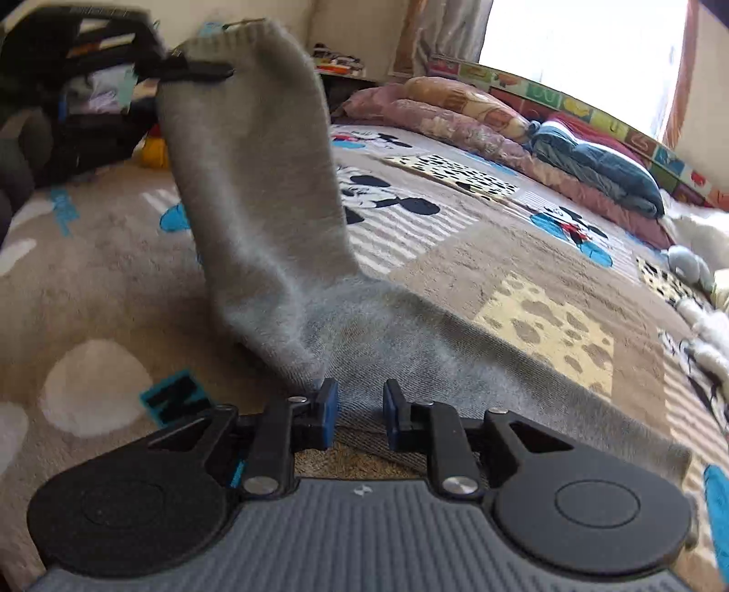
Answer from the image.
1. brown Mickey Mouse blanket visible? (Y/N)
Y
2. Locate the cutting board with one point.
This photo doesn't show any cutting board.
3. Point to the grey knit garment.
(255,191)
